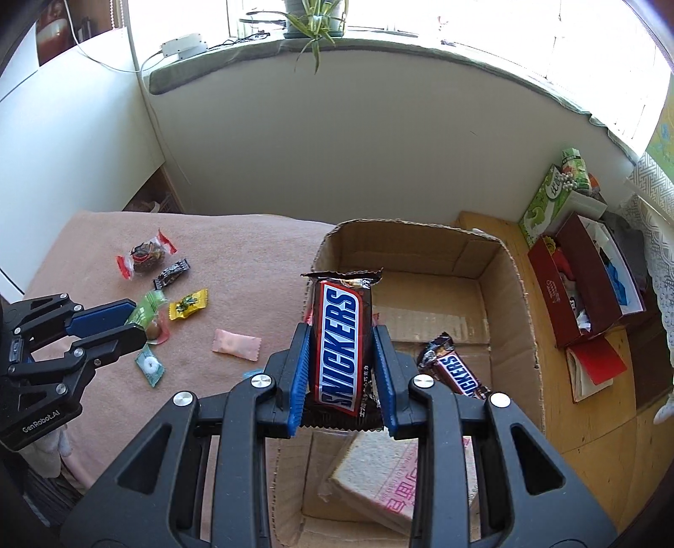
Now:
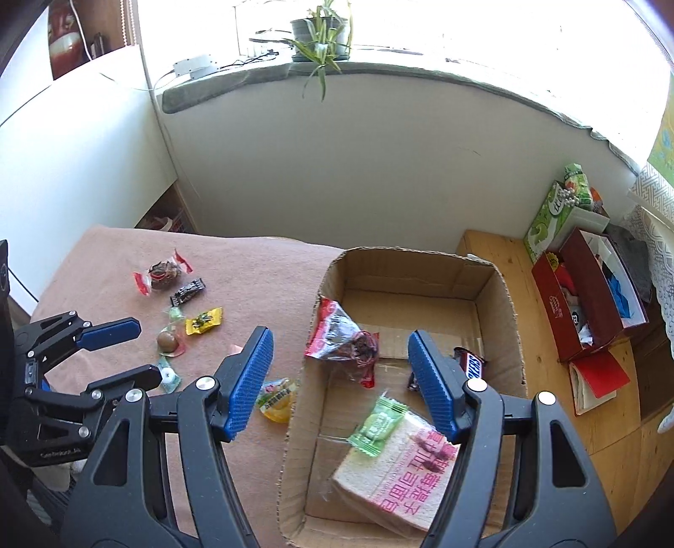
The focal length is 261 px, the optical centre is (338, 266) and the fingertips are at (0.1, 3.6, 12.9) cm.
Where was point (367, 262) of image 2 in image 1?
[363, 237]
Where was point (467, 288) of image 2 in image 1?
[471, 265]
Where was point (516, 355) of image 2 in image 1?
[527, 336]
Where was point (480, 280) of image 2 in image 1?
[485, 258]
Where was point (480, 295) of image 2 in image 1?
[484, 273]
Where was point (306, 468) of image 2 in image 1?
[302, 466]
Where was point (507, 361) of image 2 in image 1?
[516, 343]
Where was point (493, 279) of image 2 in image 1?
[499, 256]
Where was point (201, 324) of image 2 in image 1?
[185, 308]
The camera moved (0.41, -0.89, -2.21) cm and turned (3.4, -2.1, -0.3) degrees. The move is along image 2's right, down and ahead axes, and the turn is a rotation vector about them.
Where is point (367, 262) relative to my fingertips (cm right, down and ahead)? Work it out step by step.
Match in image 1: (363, 237)
Lens distortion: small
Without the rotation = (363, 237) rotated by (-3.4, 2.1, 0.3) degrees = (373, 253)
Parallax in y = 253 − 262 = -9 px, too small to triangulate
Depth ≈ 26.2 cm
Right of the camera = (x − centre x) × depth ÷ focal length = (367 − 338) × 26.2 ÷ 261 = 2.9 cm
Down from the camera = (y − centre y) × depth ÷ focal length = (262 − 266) × 26.2 ÷ 261 = -0.4 cm
Offset = (right, down, depth) − fingertips = (2.9, -0.4, 26.2) − (0.1, 3.6, 12.9) = (2.8, -4.0, 13.3) cm
Would closing now pinch that exact spot? no
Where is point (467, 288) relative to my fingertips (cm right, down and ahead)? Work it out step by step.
Match in image 1: (471, 265)
Lens distortion: small
Without the rotation = (471, 265) rotated by (-3.4, 2.1, 0.3) degrees = (483, 281)
Parallax in x = 483 − 467 = 16 px
Pixels from centre = 483 − 338 = 145 px
Depth = (focal length × move right − pixels from centre × move ahead) ÷ parallax = (261 × 0.41 − 145 × (-2.21)) ÷ 16 = (107.01 − (-320.45)) ÷ 16 = 427.46 ÷ 16 = 26.7 cm
Right of the camera ≈ 14.5 cm
Down from the camera ≈ 2.5 cm
Offset = (right, down, depth) − fingertips = (14.5, 2.5, 26.7) − (0.1, 3.6, 12.9) = (14.4, -1.1, 13.8) cm
Would closing now pinch that exact spot? no
